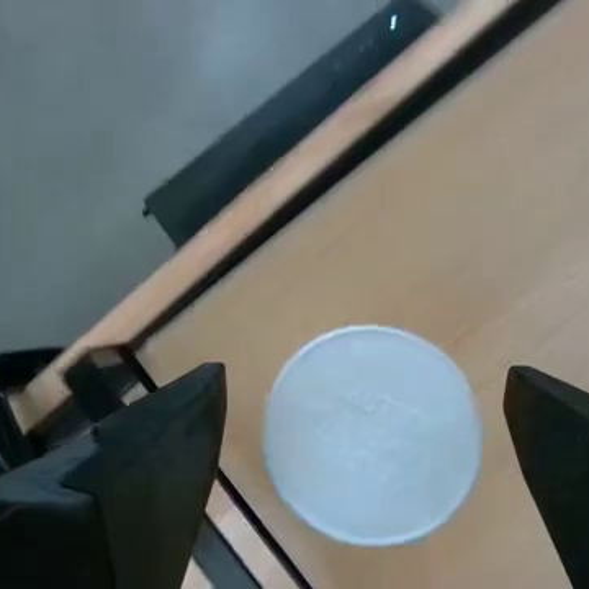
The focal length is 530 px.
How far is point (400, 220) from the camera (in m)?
0.176
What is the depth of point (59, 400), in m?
0.315
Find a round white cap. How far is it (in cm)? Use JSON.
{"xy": [370, 432], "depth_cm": 10.6}
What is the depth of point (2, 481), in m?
0.061
